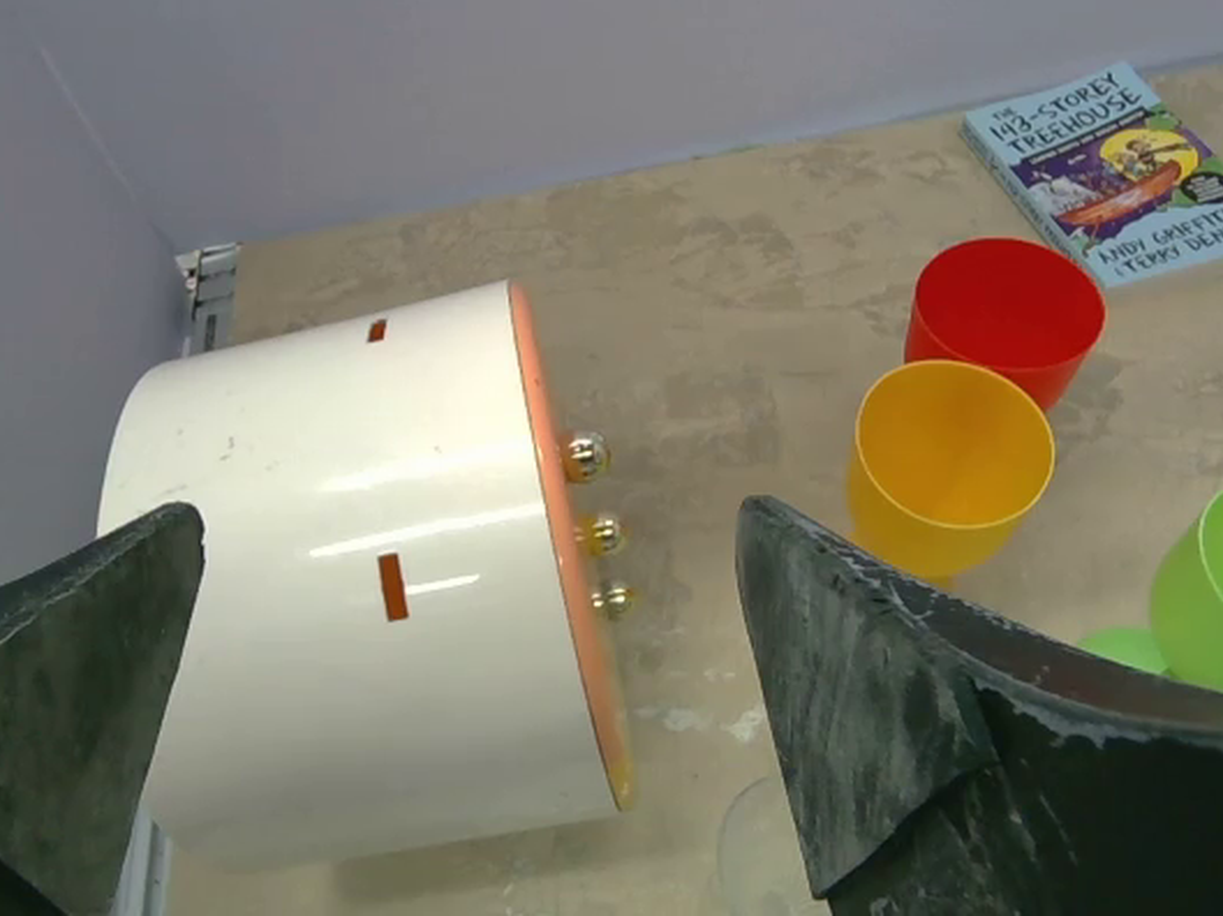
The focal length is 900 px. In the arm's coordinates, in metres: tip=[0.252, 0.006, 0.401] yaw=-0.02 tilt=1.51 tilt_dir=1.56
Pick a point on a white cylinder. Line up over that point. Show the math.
White cylinder: at (398, 683)
Going straight down, the gripper lands at: (609, 899)
Gap right in the picture ≈ -0.055 m
Gap up in the picture ≈ 0.034 m
Picture right, in the arm's axes = (cos(yaw), sin(yaw)) = (cos(-0.02), sin(-0.02)) = (1.000, -0.020)
Picture up, in the arm's axes = (-sin(yaw), cos(yaw)) = (0.020, 1.000)
Move = gap right × picture right + gap up × picture up = -0.055 × (1.000, -0.020) + 0.034 × (0.020, 1.000) = (-0.054, 0.035) m
Goal = tip + move = (0.252, 0.006) + (-0.054, 0.035) = (0.198, 0.041) m
Distance to move = √((-0.054)² + 0.035²) = 0.064 m
Lined up before the move (within 0.02 m)? 0.064 ≥ 0.02, so no
